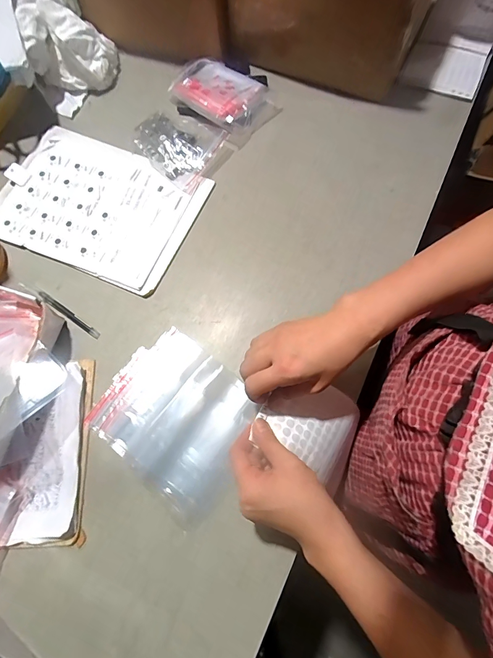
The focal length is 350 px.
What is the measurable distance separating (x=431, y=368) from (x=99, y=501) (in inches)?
16.01

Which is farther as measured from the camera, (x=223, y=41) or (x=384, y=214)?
(x=223, y=41)

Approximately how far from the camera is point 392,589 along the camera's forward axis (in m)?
0.305

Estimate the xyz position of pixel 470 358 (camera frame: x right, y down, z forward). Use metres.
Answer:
(0.209, 0.028, 0.325)

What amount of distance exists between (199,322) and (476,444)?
0.352m

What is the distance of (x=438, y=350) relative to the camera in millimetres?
359

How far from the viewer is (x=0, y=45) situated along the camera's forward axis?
1.829ft

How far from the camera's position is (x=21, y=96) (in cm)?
61.5

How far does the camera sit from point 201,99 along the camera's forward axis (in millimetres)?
606

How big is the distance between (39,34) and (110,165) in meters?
0.246

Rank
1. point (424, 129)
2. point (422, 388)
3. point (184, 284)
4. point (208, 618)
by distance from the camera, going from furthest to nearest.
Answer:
1. point (424, 129)
2. point (184, 284)
3. point (208, 618)
4. point (422, 388)

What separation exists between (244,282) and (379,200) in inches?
10.41

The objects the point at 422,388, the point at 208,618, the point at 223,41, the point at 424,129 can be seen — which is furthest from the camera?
the point at 223,41

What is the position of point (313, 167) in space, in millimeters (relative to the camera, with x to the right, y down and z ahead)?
(115, -275, 596)

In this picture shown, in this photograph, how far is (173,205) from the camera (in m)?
0.559

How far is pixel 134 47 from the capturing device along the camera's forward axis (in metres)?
0.737

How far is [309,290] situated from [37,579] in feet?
1.588

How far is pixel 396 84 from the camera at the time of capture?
2.165 ft

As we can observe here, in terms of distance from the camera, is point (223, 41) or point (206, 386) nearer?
point (206, 386)

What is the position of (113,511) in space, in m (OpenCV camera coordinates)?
(-0.159, 0.218, 0.417)

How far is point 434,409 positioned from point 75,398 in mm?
424

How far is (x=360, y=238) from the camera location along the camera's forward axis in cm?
54.5

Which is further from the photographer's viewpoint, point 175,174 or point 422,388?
point 175,174
